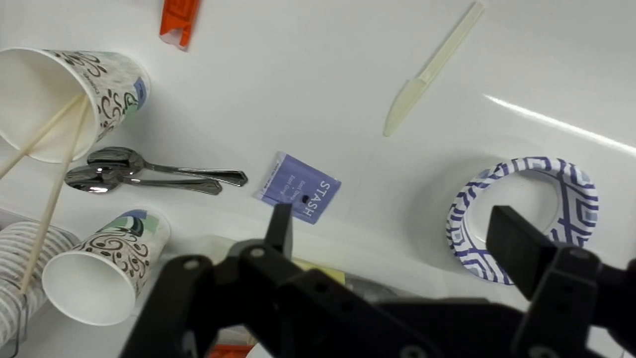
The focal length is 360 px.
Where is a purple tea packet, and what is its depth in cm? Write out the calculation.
Position in the image: (303, 192)
Edge pixels: (267, 173), (328, 205)
Size in the image = √((328 - 267)² + (205 - 173)²) = 69 px
True size ≈ 8.0 cm
Distance = focal length · true size / size in the image = 360 · 8.0 / 69 = 41.7 cm
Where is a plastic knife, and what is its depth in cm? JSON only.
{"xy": [433, 70], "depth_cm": 36.2}
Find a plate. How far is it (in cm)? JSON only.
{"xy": [536, 196], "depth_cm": 40.8}
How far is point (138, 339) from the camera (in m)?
0.081
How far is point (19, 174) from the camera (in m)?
0.439
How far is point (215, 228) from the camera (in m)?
0.453
